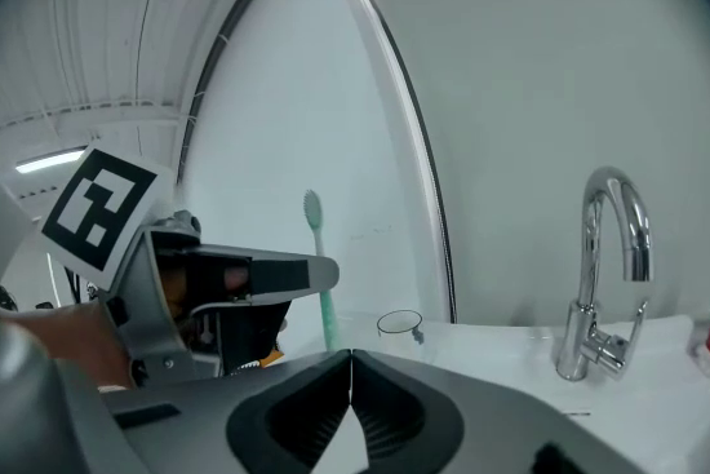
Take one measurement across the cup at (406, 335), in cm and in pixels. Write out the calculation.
Physical span: about 7.3 cm
Endpoints: (378, 335), (424, 335)
Apparent span = 424 - 378 = 46 px
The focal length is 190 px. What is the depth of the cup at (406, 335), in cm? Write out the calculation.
Depth = focal length * physical span / apparent span = 190 * 7.3 / 46 = 30.2 cm
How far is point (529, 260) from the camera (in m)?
0.345
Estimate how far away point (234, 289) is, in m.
0.102
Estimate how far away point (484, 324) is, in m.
0.428
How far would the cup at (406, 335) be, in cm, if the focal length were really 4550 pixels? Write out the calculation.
Depth = focal length * physical span / apparent span = 4550 * 7.3 / 46 = 722.1 cm
